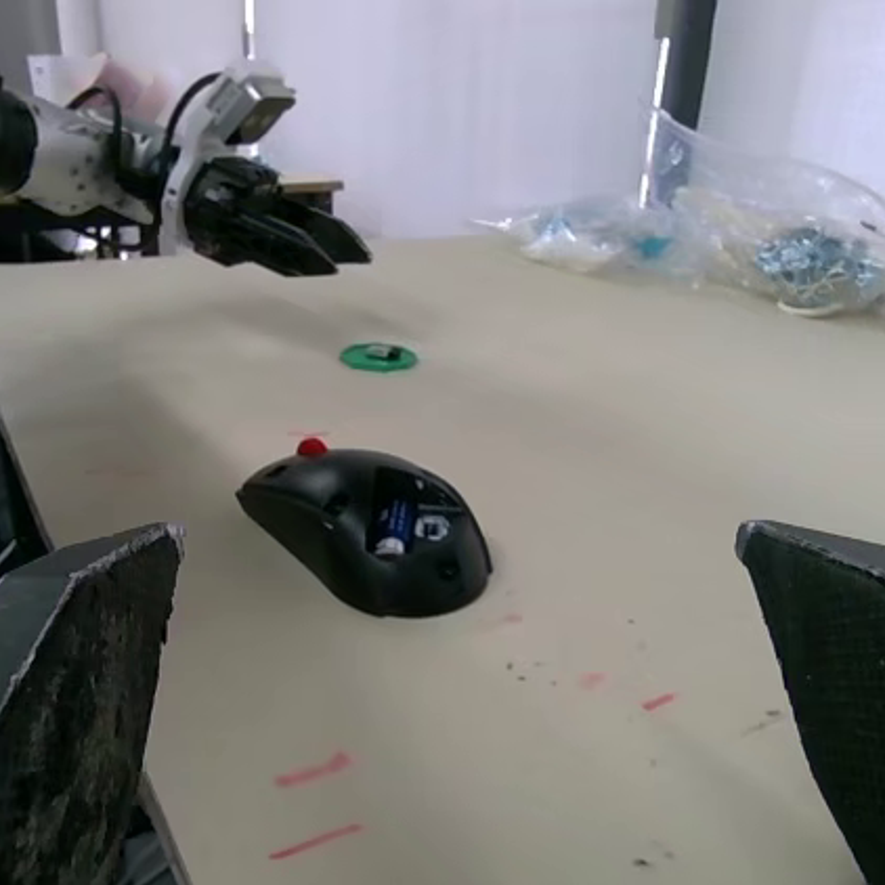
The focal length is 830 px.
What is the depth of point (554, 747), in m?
0.219
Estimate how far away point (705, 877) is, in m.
0.181
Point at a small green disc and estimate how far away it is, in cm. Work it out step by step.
Position in the image: (384, 357)
Edges: (343, 353), (416, 361)
Apparent size = sqrt((416 - 343)^2 + (361 - 353)^2) = 73 px
True size: about 4.6 cm
Depth = focal length * true size / apparent size = 830 * 4.6 / 73 = 52.3 cm
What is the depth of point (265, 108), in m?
0.472
